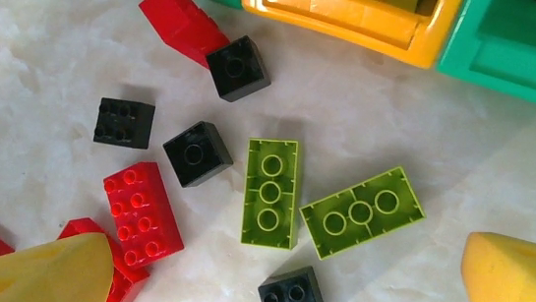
In the horizontal range covered by the red lego seen at x=148, y=232 and the square lime brick seen at x=382, y=205, is the red lego seen at x=148, y=232 at the right or left end?
=> left
A lid slides in horizontally and hides the red lego seen at x=148, y=232 only after hiding the square lime brick seen at x=382, y=205. From which side of the image does it enter: left or right?
=> right
